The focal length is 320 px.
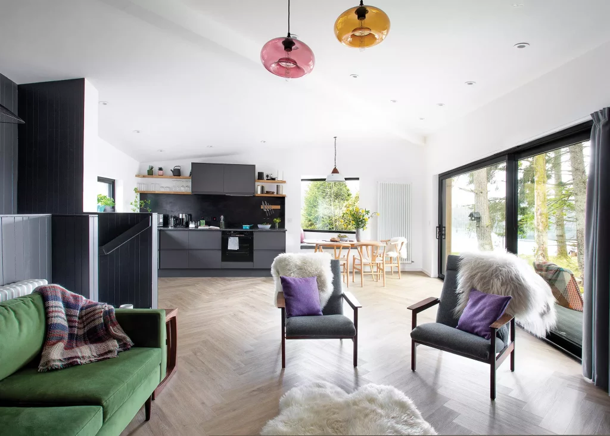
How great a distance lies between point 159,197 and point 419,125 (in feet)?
18.7

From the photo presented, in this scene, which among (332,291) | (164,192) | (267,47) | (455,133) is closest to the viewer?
(267,47)

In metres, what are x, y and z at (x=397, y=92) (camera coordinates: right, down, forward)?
(1.25, -1.71, 4.40)

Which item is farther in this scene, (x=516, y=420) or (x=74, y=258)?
(x=74, y=258)

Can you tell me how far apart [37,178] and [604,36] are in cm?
581

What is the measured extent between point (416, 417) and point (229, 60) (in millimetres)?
3672

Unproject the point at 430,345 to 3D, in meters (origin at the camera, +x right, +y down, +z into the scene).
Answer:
(1.01, 1.02, 2.61)

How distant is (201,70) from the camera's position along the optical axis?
379cm

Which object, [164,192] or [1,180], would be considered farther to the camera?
[164,192]

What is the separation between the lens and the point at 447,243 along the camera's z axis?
6.26 meters

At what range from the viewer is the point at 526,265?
285cm

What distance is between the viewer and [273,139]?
6.64m

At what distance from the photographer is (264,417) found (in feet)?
7.00

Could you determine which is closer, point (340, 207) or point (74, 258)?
point (74, 258)

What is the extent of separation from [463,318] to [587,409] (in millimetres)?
925

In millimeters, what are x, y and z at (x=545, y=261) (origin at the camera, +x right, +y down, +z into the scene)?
(2616, 473, 3525)

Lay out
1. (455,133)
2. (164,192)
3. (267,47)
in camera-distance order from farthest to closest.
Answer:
(164,192) > (455,133) > (267,47)

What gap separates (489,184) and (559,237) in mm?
1542

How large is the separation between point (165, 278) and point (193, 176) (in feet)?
7.21

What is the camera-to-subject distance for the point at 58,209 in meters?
3.82

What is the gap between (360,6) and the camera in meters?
1.76

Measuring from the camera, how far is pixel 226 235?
6781mm

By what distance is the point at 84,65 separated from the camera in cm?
351
